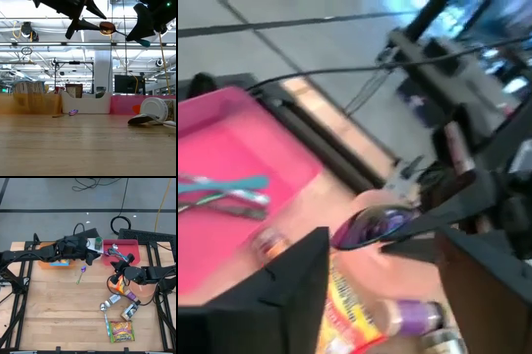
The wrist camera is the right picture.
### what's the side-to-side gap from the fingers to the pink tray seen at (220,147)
I'd say 20.4 centimeters to the left.

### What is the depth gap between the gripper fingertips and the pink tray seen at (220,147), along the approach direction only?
Approx. 36.1 centimeters.

